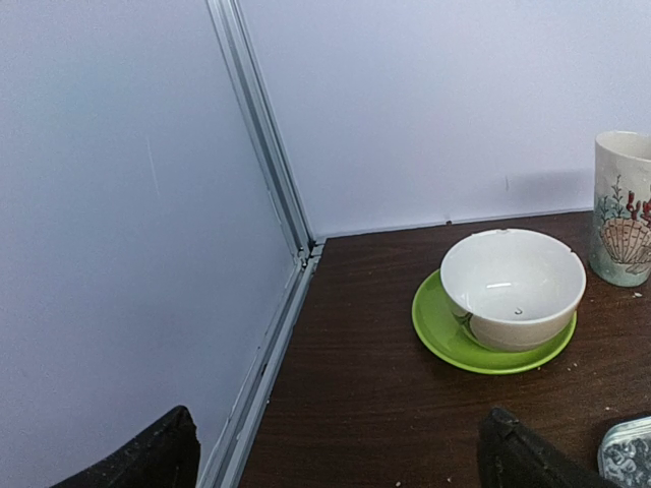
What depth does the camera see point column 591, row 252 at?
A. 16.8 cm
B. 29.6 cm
B.
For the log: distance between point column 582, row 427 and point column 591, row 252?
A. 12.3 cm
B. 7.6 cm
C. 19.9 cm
C.
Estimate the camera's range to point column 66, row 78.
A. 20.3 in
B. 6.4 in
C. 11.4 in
B.
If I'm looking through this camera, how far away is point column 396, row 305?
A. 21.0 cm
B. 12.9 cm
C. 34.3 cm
C.
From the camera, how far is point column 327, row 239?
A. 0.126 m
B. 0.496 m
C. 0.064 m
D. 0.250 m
B.
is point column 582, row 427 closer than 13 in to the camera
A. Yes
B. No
A.
